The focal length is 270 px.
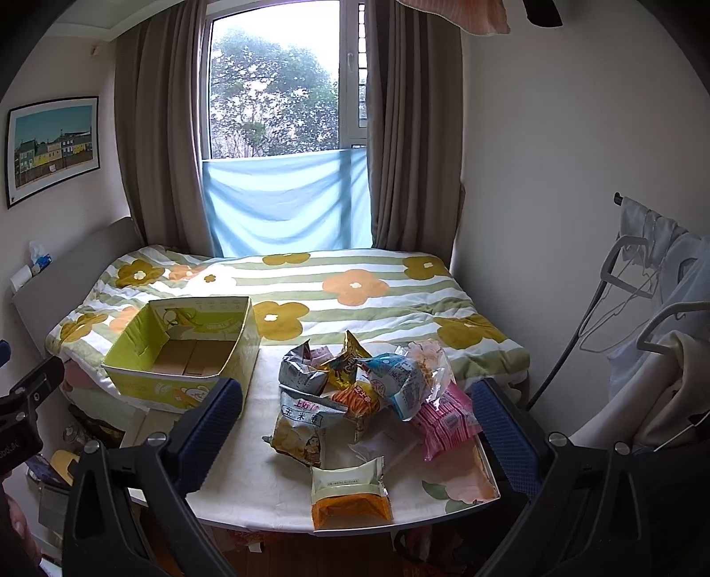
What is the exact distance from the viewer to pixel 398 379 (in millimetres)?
404

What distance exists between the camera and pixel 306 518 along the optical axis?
29.7 centimetres

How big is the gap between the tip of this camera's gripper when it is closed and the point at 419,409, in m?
0.32

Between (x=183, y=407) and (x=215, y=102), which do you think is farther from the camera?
(x=215, y=102)

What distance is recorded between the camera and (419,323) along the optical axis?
0.98m

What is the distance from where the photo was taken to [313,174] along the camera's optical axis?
1.52 metres

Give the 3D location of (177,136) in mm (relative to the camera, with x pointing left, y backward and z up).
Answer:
(1036, -1102, 972)

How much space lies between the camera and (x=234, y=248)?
170.8 cm

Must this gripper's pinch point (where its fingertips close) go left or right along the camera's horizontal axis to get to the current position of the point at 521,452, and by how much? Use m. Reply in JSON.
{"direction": "right", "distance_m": 0.053}

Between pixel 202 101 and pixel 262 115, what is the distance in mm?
421

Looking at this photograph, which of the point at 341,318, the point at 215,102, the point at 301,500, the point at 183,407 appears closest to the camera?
the point at 301,500

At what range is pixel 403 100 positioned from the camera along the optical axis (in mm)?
1117

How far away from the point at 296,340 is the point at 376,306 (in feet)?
1.17

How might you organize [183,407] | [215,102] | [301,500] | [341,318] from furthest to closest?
[215,102], [341,318], [183,407], [301,500]

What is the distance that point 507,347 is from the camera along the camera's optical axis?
0.74 m

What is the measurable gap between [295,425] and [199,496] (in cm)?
21.8

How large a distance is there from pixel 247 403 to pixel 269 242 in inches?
55.68

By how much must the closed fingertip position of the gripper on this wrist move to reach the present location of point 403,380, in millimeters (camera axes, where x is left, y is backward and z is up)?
(-73, -275, -83)

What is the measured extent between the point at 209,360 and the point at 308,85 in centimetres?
160.2

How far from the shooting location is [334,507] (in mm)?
280

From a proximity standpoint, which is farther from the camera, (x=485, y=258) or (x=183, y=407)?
(x=485, y=258)

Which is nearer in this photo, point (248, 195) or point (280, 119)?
point (280, 119)

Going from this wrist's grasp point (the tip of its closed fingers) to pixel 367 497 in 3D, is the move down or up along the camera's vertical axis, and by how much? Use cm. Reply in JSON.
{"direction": "down", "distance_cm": 21.3}

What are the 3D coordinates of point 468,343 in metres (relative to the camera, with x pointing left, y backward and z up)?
(-0.359, -0.804, -0.128)

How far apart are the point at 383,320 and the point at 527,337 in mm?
574

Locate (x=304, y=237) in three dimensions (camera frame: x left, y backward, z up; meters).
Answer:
(0.331, -1.719, 0.427)

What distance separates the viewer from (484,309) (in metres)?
1.23
